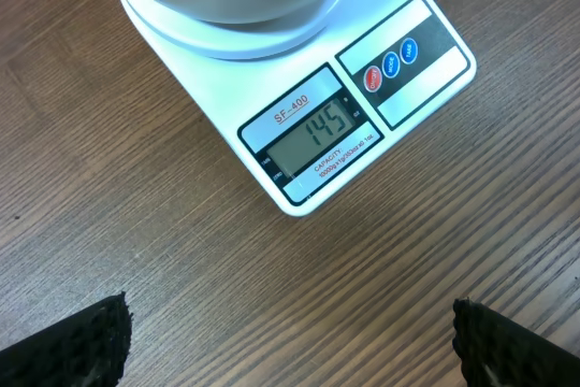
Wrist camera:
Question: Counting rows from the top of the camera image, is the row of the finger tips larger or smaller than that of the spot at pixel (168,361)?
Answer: smaller

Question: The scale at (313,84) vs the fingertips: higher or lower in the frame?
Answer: higher

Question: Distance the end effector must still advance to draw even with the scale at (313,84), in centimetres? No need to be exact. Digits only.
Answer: 14

